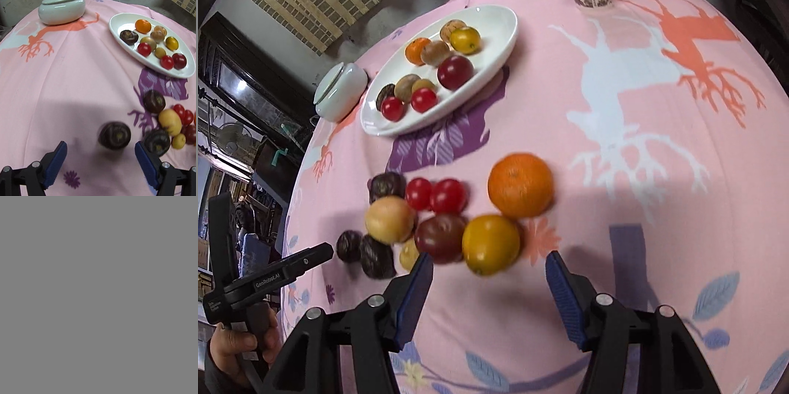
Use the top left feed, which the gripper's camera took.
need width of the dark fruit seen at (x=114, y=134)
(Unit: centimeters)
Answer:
Approximately 4.3 cm
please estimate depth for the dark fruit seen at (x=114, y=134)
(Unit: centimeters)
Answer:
Approximately 14.3 cm
